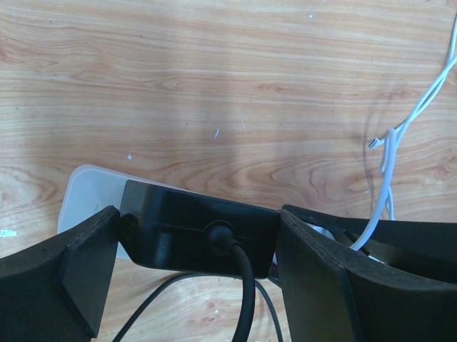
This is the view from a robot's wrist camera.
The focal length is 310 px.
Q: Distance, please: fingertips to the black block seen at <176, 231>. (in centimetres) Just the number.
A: 3.1
